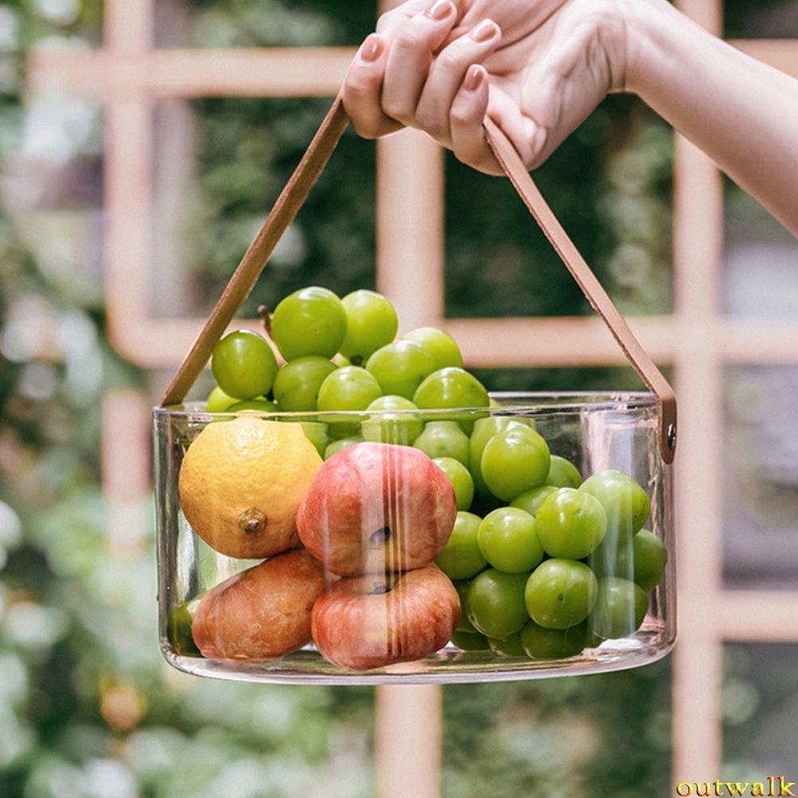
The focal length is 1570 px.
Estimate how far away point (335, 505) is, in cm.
58.9
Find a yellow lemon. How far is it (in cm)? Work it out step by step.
Location: (246, 485)
Opposite edges: (216, 550), (275, 422)
Apparent size = sqrt((275 - 216)^2 + (550 - 422)^2) = 141 px
Actual size: about 5.5 cm
Distance from the camera = focal length * actual size / apparent size = 1570 * 5.5 / 141 = 61.2 cm
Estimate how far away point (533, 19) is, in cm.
84.6
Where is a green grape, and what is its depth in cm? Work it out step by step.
Location: (451, 390)
Opposite edges: (416, 390), (486, 390)
Apparent size = 486 - 416 = 70 px
Actual size: about 2.9 cm
Distance from the camera = focal length * actual size / apparent size = 1570 * 2.9 / 70 = 65.0 cm
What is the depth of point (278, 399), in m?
0.685
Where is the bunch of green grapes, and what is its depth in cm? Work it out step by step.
Location: (494, 469)
Opposite edges: (273, 315), (641, 622)
Apparent size = sqrt((641 - 273)^2 + (622 - 315)^2) = 479 px
Actual size: about 18.6 cm
Distance from the camera = focal length * actual size / apparent size = 1570 * 18.6 / 479 = 61.0 cm
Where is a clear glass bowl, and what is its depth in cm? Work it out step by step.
Location: (402, 540)
Opposite edges: (158, 556), (673, 536)
Apparent size = sqrt((673 - 158)^2 + (556 - 536)^2) = 515 px
Actual size: about 19.8 cm
Distance from the camera = focal length * actual size / apparent size = 1570 * 19.8 / 515 = 60.4 cm
